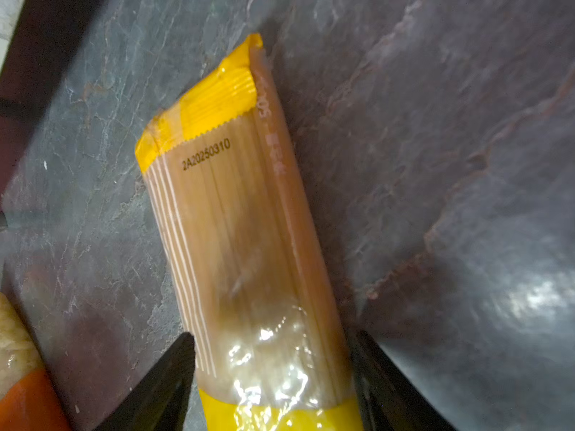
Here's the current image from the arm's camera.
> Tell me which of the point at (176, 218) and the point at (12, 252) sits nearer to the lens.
It looks like the point at (176, 218) is nearer.
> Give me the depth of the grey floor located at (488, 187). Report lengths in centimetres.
Estimated at 8.1 centimetres.
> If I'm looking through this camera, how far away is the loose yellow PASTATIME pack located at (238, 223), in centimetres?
Around 9.2 centimetres.
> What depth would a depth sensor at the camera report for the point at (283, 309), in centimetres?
Approximately 8.9 centimetres.
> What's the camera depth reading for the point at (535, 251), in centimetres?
It's 7.8 centimetres away.
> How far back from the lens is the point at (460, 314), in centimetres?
Looks like 8.9 centimetres.
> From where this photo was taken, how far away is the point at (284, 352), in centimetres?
About 9.0 centimetres.
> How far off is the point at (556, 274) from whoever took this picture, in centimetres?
Estimated at 7.7 centimetres.
